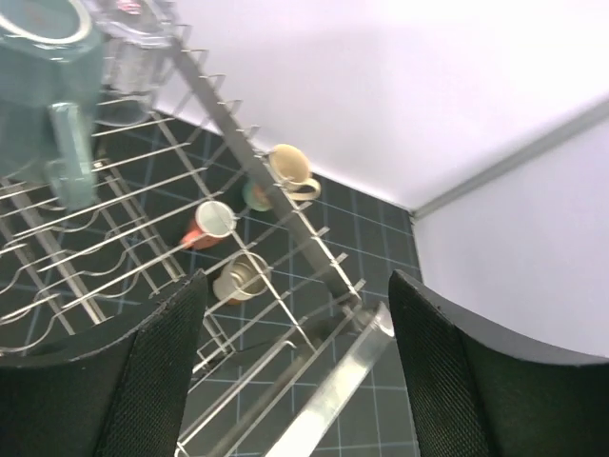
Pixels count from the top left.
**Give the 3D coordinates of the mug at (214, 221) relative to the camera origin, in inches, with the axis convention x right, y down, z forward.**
(-6.1, -0.6, 25.2)

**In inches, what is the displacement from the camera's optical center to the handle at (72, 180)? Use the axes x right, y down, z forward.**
(-5.4, -1.2, 8.7)

